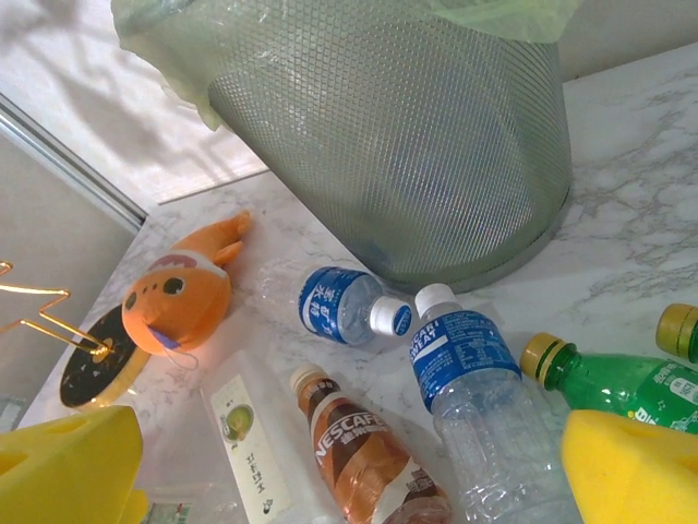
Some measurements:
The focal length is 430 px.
Input: In standard image pixel coordinates, would the check x(the green bottle near (650, 390)) > x(the blue-labelled bottle near (491, 428)) pass?
Output: yes
Input: Poking the green bottle near (650, 390) so it moves away from the image's vertical centre line: left or right side?
Output: left
